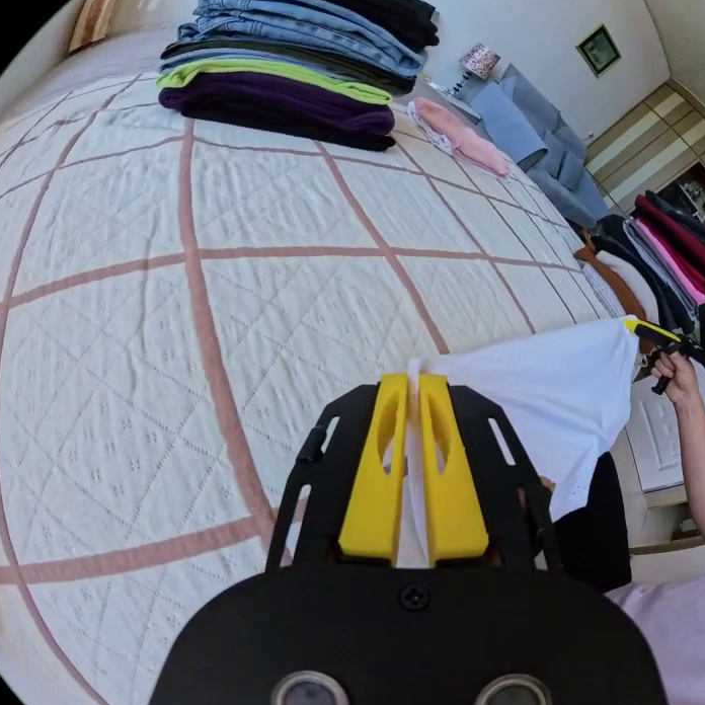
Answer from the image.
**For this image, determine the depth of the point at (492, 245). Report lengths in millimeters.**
404 millimeters

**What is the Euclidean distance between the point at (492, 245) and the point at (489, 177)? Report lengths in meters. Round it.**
0.38 meters

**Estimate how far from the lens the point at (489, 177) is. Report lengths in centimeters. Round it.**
61 centimeters

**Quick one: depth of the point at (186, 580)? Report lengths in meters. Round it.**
0.11 meters

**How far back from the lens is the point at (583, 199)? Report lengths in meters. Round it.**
2.21 meters

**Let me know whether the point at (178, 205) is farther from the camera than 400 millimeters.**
no

